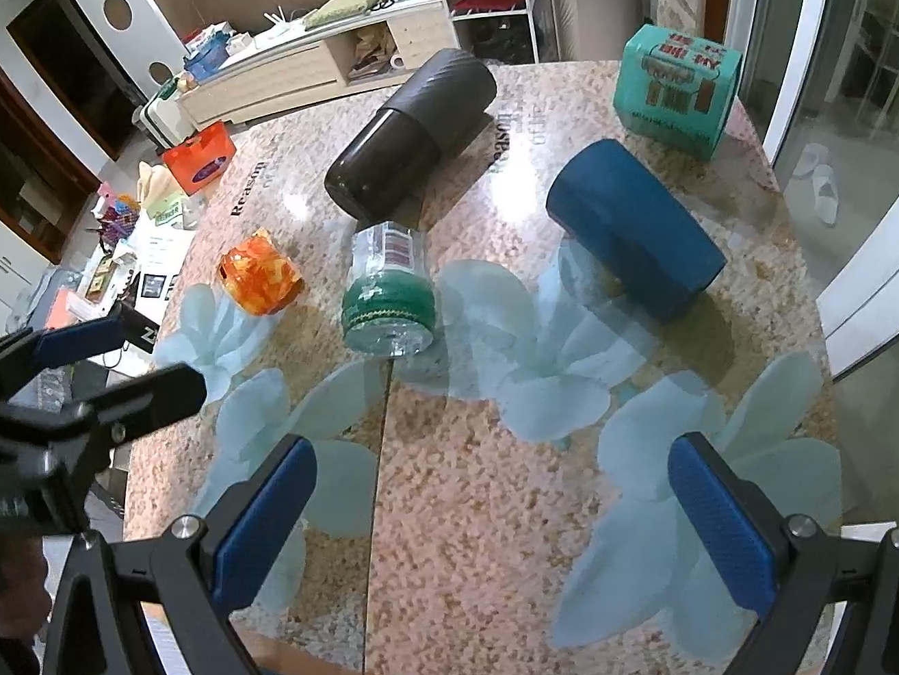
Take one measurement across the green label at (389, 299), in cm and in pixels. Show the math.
True size ≈ 6.0 cm
Edges: (343, 301), (434, 299)
Apparent size = √((434 - 343)² + (301 - 299)²) = 91 px
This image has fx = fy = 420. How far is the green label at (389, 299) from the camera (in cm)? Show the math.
Distance from the camera = focal length × true size / apparent size = 420 × 6.0 / 91 = 27.7 cm
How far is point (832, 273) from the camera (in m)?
0.970
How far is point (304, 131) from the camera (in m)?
0.467
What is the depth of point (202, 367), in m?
0.339
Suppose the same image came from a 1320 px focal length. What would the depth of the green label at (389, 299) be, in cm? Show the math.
Distance from the camera = focal length × true size / apparent size = 1320 × 6.0 / 91 = 87.0 cm
